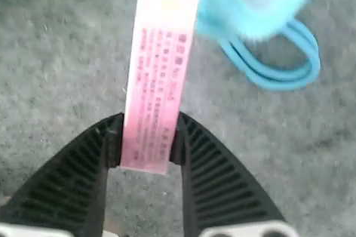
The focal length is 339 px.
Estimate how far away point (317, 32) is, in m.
0.22
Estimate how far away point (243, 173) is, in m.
0.10
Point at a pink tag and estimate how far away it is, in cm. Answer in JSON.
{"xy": [160, 63], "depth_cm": 11.3}
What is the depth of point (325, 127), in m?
0.24
